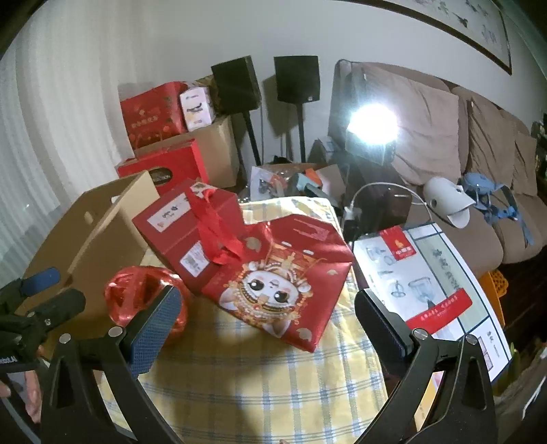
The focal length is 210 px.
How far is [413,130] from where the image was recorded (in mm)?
638

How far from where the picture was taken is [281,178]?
2.517ft

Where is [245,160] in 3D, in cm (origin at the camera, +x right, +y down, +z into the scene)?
(-12.1, -36.0, 109.2)

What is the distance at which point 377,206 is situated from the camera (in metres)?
0.458

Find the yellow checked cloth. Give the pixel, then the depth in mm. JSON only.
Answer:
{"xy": [260, 383], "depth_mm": 176}

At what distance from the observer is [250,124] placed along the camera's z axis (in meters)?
0.827

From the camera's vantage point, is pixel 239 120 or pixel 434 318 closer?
pixel 434 318

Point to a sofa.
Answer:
(479, 143)

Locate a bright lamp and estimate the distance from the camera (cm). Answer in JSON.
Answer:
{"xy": [373, 123], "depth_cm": 49.5}

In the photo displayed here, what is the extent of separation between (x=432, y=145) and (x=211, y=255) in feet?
3.108

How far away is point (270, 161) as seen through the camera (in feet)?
3.741

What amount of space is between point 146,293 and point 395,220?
504mm

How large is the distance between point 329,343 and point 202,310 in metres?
0.163

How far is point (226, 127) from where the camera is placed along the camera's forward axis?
2.468 ft

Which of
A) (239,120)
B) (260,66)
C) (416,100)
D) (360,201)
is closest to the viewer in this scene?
(360,201)

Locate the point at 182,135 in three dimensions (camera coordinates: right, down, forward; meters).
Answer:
(-0.308, -0.326, 0.661)

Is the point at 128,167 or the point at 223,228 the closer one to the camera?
the point at 223,228

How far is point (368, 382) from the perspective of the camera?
0.510 feet

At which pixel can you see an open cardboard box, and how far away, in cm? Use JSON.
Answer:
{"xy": [99, 232], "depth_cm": 23.4}

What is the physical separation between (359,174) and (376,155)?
0.319 ft

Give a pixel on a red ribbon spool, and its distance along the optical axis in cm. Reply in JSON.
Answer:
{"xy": [137, 287], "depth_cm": 18.8}

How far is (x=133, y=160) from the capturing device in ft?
2.124

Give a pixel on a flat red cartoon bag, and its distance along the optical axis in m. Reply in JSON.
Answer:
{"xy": [284, 277], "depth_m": 0.254}
